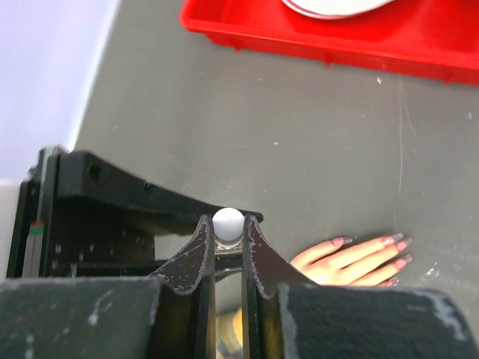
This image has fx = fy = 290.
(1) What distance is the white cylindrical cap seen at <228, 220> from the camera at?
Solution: 133 mm
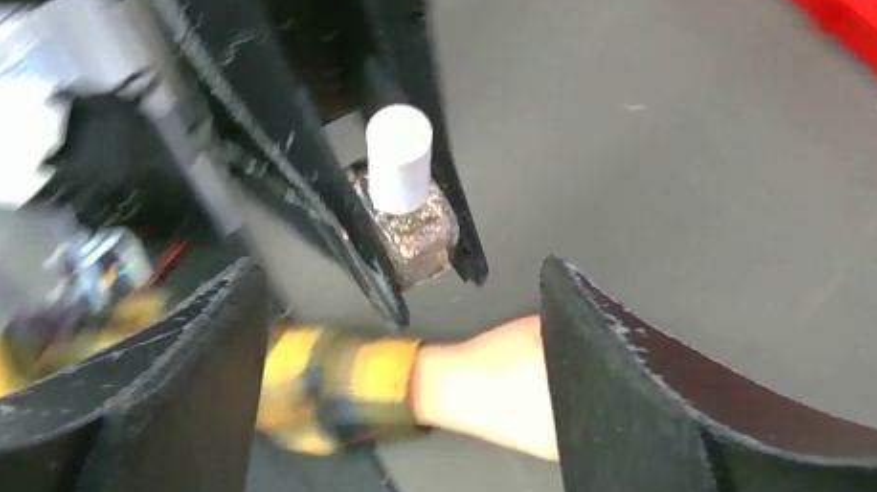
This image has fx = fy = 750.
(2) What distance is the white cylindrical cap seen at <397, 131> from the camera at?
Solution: 176 mm
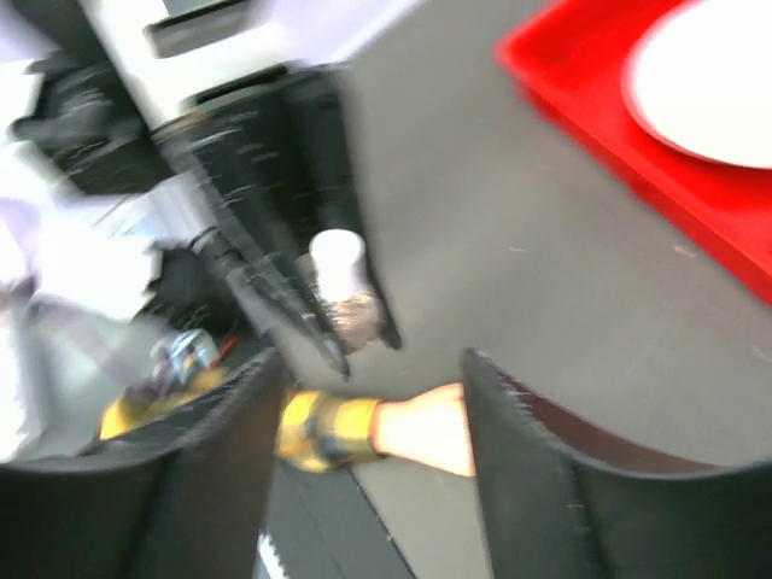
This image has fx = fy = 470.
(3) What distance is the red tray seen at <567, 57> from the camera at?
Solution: 571 mm
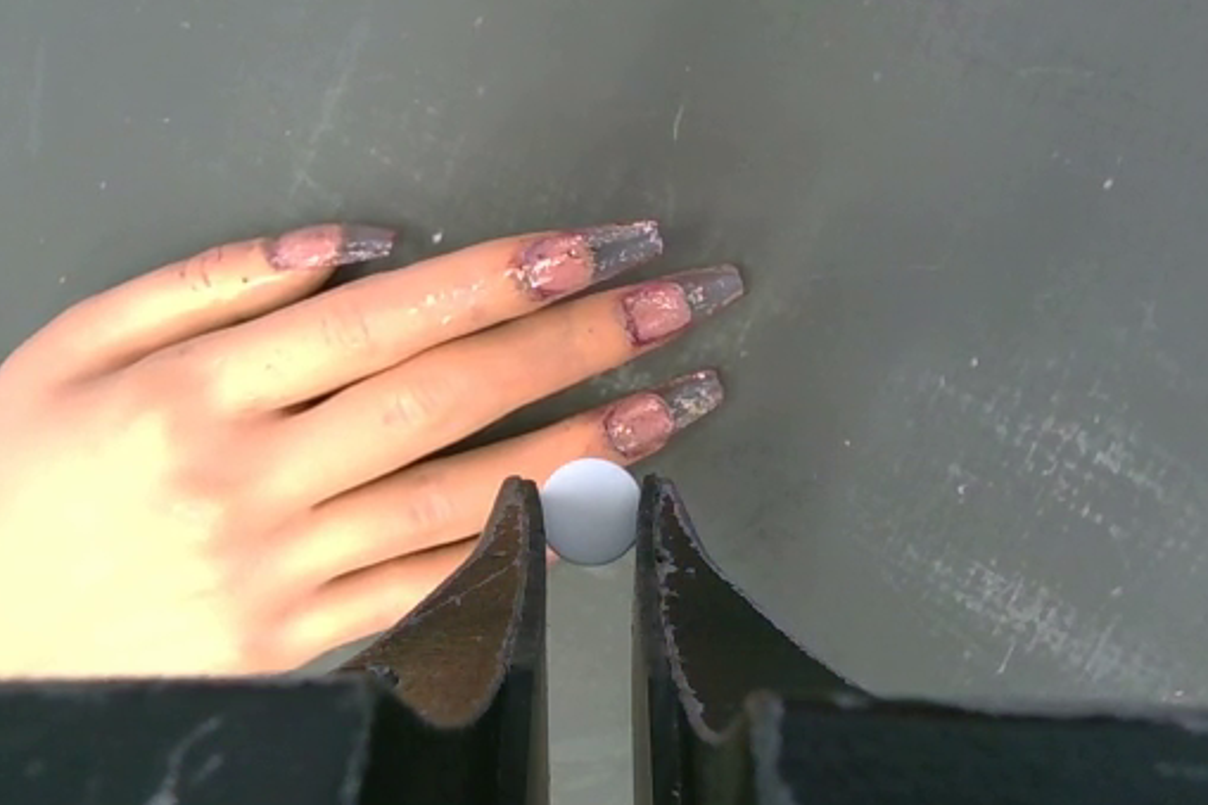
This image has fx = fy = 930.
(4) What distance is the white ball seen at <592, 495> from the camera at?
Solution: 132 mm
